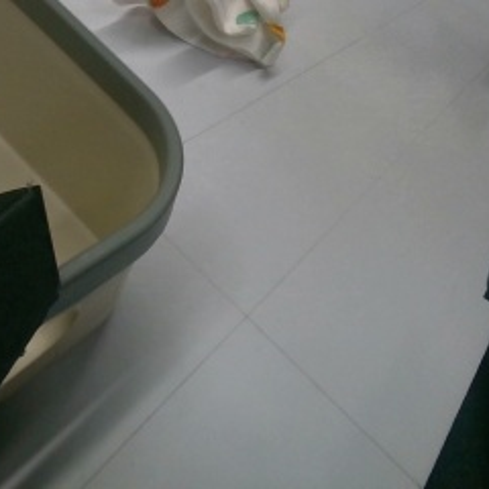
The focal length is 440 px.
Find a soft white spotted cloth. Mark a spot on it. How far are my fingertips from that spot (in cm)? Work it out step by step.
Where the fingertips would meet: at (262, 225), depth ≈ 10.8 cm
Soft white spotted cloth: at (235, 27), depth ≈ 27.8 cm
Ahead = object depth - fingertip depth = 27.8 - 10.8 = 17.0 cm
Right of the fingertips ≈ -0.9 cm
Down from the fingertips ≈ -13.3 cm
Straight-line distance = √(ahead² + right² + down²) = √(17.0² + (-0.9)² + (-13.3)²) = 21.6 cm
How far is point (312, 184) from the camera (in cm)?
26.5
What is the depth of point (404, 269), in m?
0.253
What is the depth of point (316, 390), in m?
0.199
